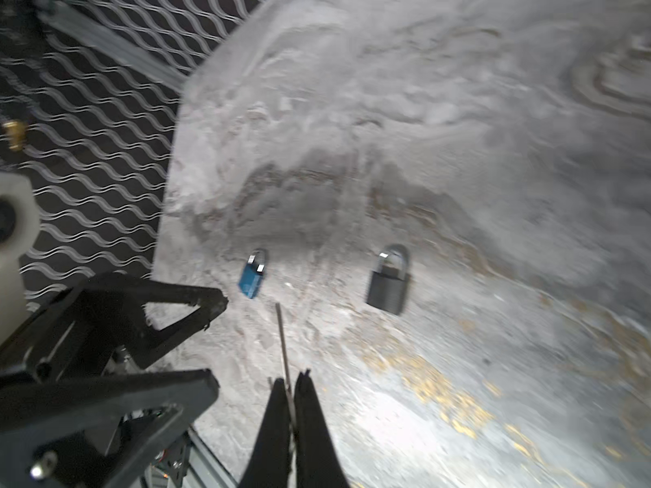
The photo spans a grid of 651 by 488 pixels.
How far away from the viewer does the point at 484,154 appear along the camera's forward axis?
8.66 inches

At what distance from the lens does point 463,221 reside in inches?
8.75

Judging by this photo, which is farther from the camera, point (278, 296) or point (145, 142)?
point (145, 142)

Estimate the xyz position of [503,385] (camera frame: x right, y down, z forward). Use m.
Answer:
(0.113, 0.085, 0.194)

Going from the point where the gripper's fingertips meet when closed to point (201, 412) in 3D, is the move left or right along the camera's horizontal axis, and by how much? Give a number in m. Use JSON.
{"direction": "left", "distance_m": 0.042}

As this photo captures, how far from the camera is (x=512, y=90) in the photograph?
214 millimetres

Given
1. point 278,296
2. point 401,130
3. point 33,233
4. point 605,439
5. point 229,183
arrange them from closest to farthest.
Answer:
point 33,233, point 605,439, point 401,130, point 278,296, point 229,183

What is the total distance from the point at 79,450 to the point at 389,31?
0.384m

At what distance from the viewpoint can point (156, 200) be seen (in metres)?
0.720

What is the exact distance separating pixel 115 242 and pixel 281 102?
0.570 meters

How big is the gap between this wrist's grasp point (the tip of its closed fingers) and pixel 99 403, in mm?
74

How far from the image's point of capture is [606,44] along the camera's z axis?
0.616ft

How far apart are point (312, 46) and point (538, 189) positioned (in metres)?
0.320

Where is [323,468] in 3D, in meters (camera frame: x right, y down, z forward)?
(-0.001, 0.045, 0.060)

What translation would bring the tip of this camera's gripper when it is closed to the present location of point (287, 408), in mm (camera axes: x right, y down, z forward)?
(2, -5, -17)

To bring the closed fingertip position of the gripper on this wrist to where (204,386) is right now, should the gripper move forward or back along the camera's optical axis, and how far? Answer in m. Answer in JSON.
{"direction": "forward", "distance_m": 0.019}

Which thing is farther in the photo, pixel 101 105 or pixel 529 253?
pixel 101 105

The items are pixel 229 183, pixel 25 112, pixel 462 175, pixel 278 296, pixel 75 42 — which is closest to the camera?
pixel 462 175

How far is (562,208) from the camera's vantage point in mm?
189

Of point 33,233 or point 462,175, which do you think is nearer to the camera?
point 33,233

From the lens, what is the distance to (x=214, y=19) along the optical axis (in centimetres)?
56.7

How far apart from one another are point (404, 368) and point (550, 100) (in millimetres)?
207

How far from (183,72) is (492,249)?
870mm

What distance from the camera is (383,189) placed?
0.270 meters

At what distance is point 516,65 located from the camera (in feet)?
0.706

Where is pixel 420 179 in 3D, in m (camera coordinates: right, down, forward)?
(0.081, -0.053, 0.248)

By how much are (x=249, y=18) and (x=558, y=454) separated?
2.222 ft
